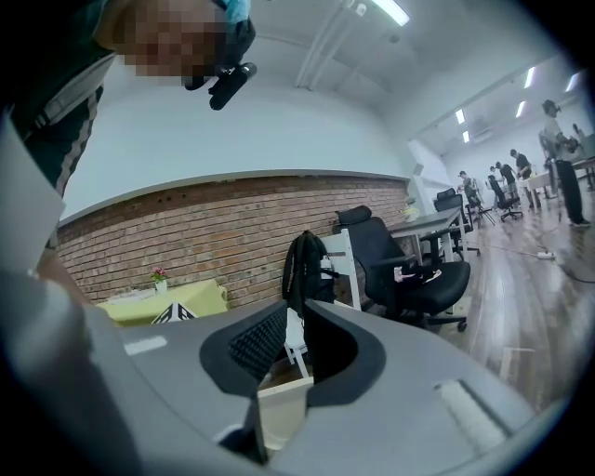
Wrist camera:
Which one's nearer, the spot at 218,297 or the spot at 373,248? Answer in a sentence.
When the spot at 218,297 and the spot at 373,248 are compared by distance to the camera, the closer is the spot at 218,297.
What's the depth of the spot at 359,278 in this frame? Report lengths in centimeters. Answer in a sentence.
The spot at 359,278 sits 128.8 centimeters from the camera.
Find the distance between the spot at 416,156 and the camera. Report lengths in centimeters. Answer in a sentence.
In this image, the depth of the spot at 416,156 is roughly 185.5 centimeters.
